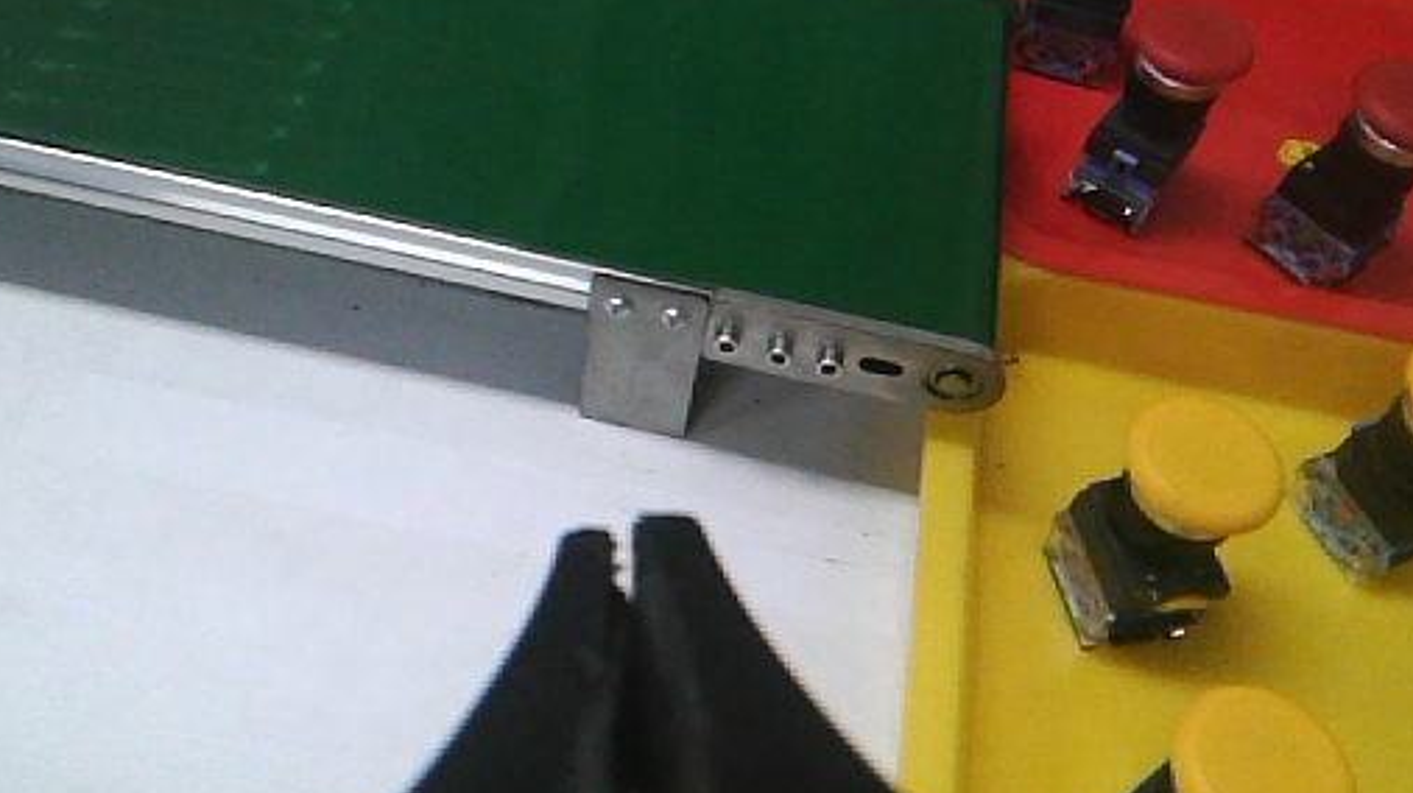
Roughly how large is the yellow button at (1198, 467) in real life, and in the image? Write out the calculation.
Real size ≈ 3.6 cm
Endpoints: (1129, 467), (1280, 467)
Size in the image = 1280 - 1129 = 151 px
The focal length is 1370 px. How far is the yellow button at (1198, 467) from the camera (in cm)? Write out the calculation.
Distance from the camera = focal length * real size / size in the image = 1370 * 3.6 / 151 = 32.7 cm
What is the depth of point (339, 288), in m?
0.45
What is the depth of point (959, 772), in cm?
34.2
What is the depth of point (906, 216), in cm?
39.2
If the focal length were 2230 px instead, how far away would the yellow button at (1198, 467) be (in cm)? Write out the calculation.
Distance from the camera = focal length * real size / size in the image = 2230 * 3.6 / 151 = 53.2 cm
